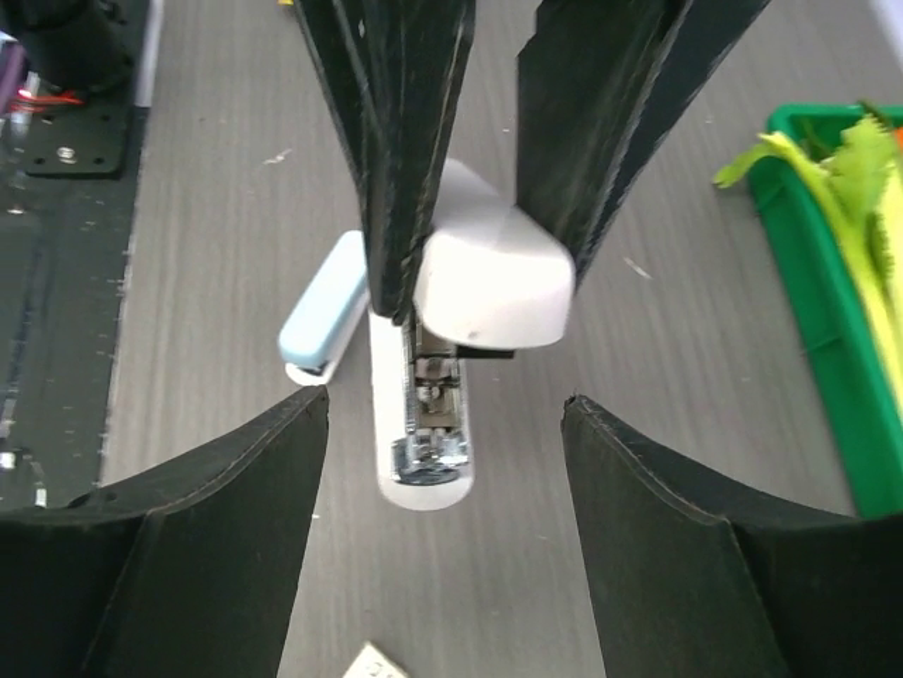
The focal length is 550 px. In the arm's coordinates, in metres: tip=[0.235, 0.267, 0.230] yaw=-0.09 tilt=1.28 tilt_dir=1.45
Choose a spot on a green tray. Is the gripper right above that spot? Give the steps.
Green tray: pixel (857, 399)
Where the gripper would land: (443, 405)
Offset right in the image ≈ 0.290 m
Offset up in the image ≈ 0.064 m
Image right, in the arm's axes = (cos(yaw), sin(yaw)) = (cos(-0.09), sin(-0.09)) = (0.996, -0.090)
Image up, in the arm's axes = (-sin(yaw), cos(yaw)) = (0.090, 0.996)
Move = offset right · image right + offset up · image up = 0.290 · (0.996, -0.090) + 0.064 · (0.090, 0.996) = (0.295, 0.038) m
Goal = tip + move = (0.235, 0.267) + (0.295, 0.038) = (0.530, 0.305) m
Length of the move = √(0.295² + 0.038²) = 0.297 m
Lined up (within 0.02 m)? 0.297 ≥ 0.02, so no
